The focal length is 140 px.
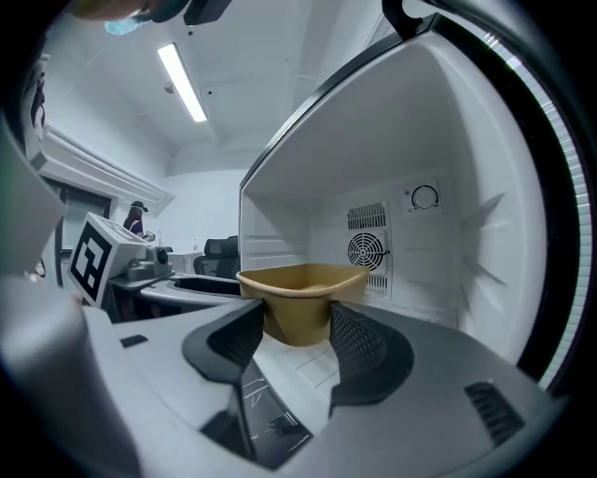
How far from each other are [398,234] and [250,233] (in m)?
0.315

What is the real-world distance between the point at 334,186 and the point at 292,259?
0.716ft

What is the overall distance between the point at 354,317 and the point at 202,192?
10.526ft

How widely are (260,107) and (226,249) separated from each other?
264.5cm

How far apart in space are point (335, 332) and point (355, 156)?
0.200m

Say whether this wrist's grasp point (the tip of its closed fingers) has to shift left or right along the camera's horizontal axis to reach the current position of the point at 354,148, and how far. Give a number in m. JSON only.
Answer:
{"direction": "right", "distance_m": 0.077}

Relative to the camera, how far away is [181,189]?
236.3 cm

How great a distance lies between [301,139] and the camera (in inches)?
5.86

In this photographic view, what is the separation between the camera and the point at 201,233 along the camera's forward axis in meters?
2.378

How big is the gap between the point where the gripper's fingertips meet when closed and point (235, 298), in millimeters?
48

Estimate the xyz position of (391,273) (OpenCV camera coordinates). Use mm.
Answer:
(179, 74, 241)

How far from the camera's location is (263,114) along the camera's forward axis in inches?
86.77

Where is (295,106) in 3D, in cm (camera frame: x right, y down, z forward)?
(-7.0, -231.9, 203.2)

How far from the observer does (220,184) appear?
2.527 metres

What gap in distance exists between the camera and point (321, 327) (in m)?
0.096

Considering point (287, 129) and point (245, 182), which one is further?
point (245, 182)

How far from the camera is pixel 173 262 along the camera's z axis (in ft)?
6.304

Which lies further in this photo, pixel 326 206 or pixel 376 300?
pixel 326 206

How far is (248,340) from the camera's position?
7.2 cm

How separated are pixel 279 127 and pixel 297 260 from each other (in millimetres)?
3296

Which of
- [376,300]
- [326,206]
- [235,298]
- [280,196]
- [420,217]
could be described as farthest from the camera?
[326,206]

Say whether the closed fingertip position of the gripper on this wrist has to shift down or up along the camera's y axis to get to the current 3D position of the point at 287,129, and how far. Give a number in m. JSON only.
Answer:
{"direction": "up", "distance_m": 0.179}

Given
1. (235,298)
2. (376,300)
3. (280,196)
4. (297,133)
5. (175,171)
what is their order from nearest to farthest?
(235,298), (297,133), (376,300), (280,196), (175,171)

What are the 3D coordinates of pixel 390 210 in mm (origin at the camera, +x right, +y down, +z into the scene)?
(178, -48, 245)

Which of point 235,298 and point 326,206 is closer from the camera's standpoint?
point 235,298

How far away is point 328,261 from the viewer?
373 mm

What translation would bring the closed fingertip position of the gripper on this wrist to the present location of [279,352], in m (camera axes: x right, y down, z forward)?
(-0.043, 0.247, 0.190)
